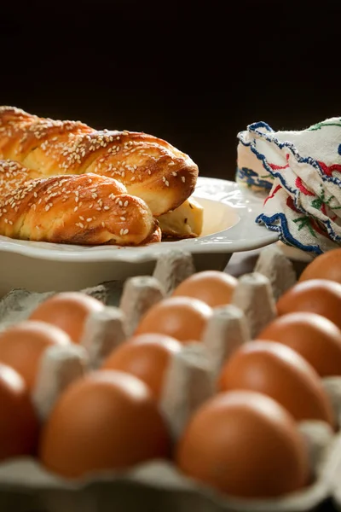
1. How far is the brown egg seen at (244, 447) from me, looking through this camera? No need to be exact.
Around 42 cm.
2. What's the depth to the surface at (248, 404)? No need to be exact.
Around 43 cm.
3. What is the direct line distance between the brown egg seen at (244, 447) and the surface at (325, 352)? No need to be exact.
Around 8 cm.
4. I want to know how far the surface at (325, 352) is from the camera. No need to be exact.
Around 49 cm.
5. Find the distance between the surface at (276, 438) and the camera. No need to be exact.
Around 42 cm.
6. Give the depth of the surface at (117, 413) relative to the camera. No need to be exact.
Around 43 cm.
7. If I drew a straight line from the surface at (276, 438) to the surface at (117, 413), how long would it be? No need to be exact.
Around 6 cm.
